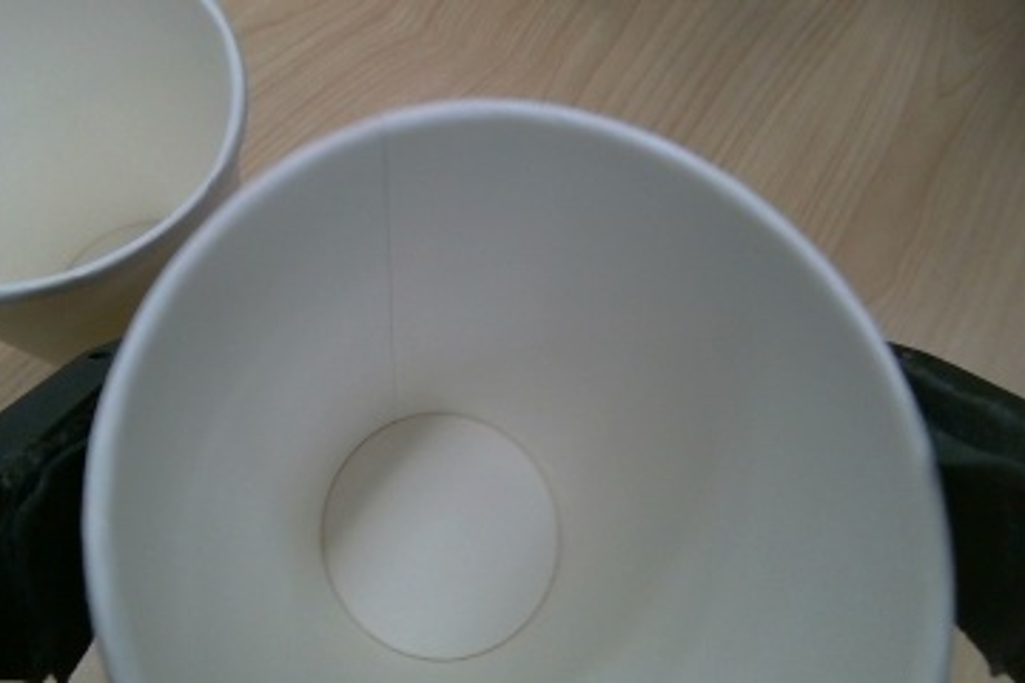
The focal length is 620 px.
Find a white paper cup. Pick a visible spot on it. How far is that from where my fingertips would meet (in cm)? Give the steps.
Where the fingertips would meet: at (479, 382), depth ~ 11.4 cm
White paper cup: at (394, 462), depth ~ 15.0 cm
Forward = object depth - fingertip depth = 15.0 - 11.4 = 3.6 cm
Right of the fingertips ~ -1.7 cm
Down from the fingertips ~ 2.2 cm
Straight-line distance = sqrt(forward**2 + right**2 + down**2) = sqrt(3.6**2 + (-1.7)**2 + 2.2**2) = 4.5 cm
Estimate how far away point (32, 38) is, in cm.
12.4
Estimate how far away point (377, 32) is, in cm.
22.5
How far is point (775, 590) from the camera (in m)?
0.08
